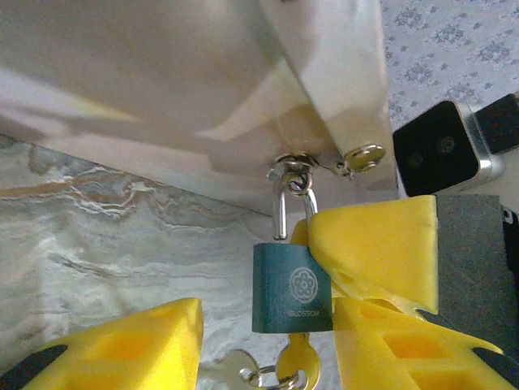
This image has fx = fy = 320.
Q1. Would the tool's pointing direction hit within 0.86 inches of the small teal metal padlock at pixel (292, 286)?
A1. Yes.

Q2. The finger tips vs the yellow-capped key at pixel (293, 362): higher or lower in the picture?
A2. Higher.

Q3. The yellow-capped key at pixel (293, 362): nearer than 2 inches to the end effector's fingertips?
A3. Yes.

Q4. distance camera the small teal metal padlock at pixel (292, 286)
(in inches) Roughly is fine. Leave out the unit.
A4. 4

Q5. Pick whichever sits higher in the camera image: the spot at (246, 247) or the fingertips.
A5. The spot at (246, 247).

